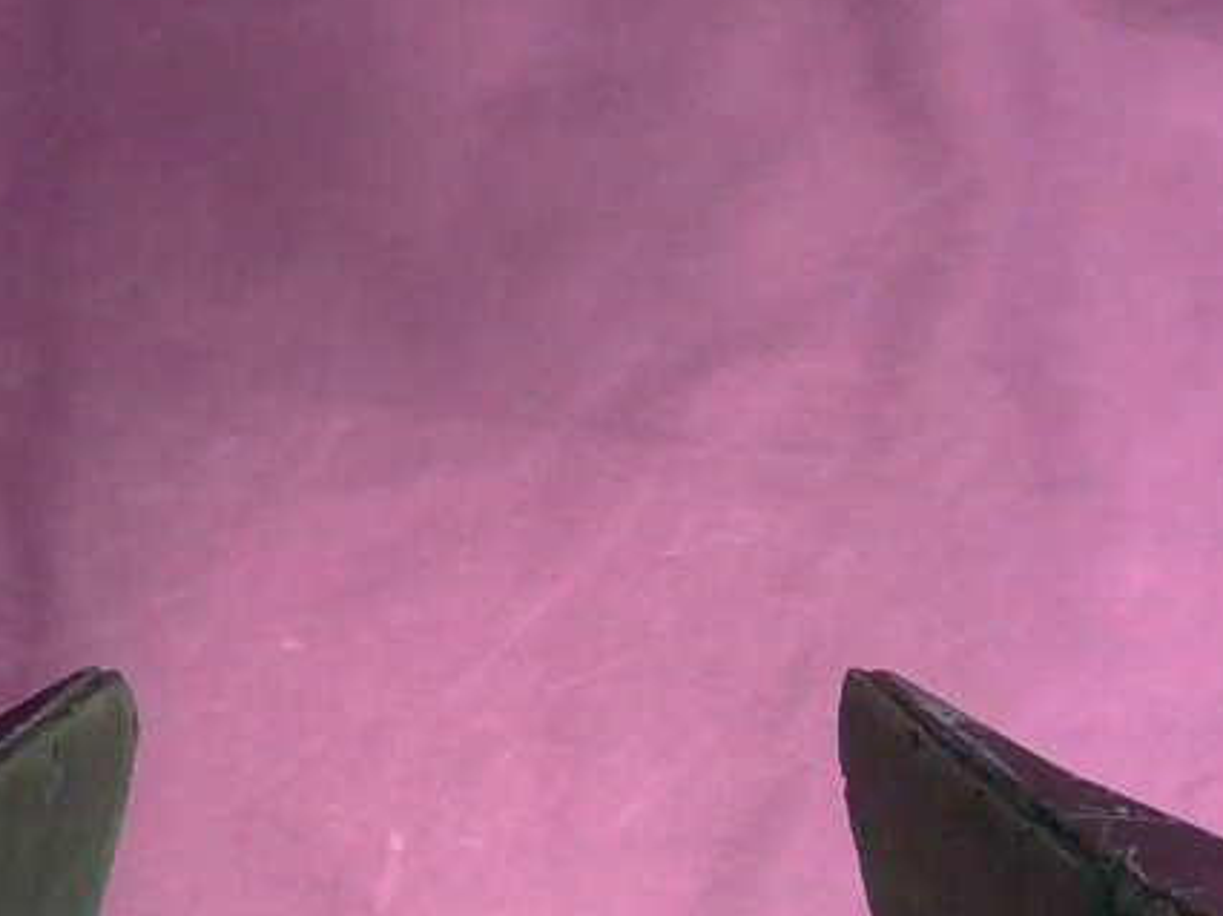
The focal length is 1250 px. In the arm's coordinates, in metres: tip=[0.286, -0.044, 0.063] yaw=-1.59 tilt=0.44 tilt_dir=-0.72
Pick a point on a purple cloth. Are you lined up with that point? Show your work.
Purple cloth: at (480, 297)
Where the gripper would land: (387, 502)
Gap right in the image ≈ 0.014 m
Gap up in the image ≈ 0.032 m
Image right, in the arm's axes = (cos(yaw), sin(yaw)) = (cos(-1.59), sin(-1.59)) = (-0.019, -1.000)
Image up, in the arm's axes = (-sin(yaw), cos(yaw)) = (1.000, -0.019)
Move = gap right * image right + gap up * image up = 0.014 * (-0.019, -1.000) + 0.032 * (1.000, -0.019) = (0.032, -0.015) m
New position = tip + move = (0.286, -0.044) + (0.032, -0.015) = (0.318, -0.059) m
Length of the move = sqrt(0.032^2 + (-0.015)^2) = 0.035 m
Lined up (within 0.02 m)? 0.035 >= 0.02, so no
